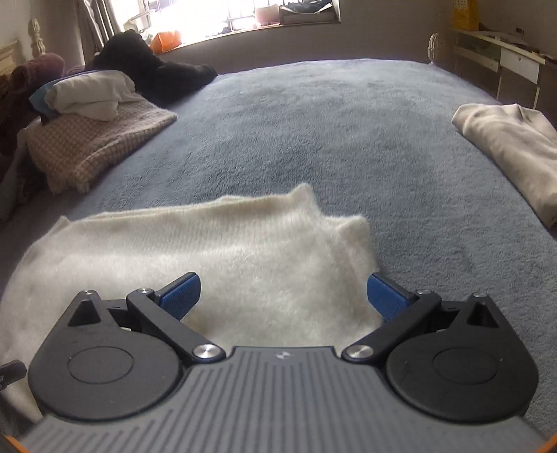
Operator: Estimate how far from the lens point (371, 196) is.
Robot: 26.7 cm
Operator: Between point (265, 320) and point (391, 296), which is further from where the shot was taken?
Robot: point (265, 320)
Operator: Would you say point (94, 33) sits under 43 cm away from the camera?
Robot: no
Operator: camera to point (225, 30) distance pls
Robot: 188.6 cm
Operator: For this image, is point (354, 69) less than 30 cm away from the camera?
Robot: no
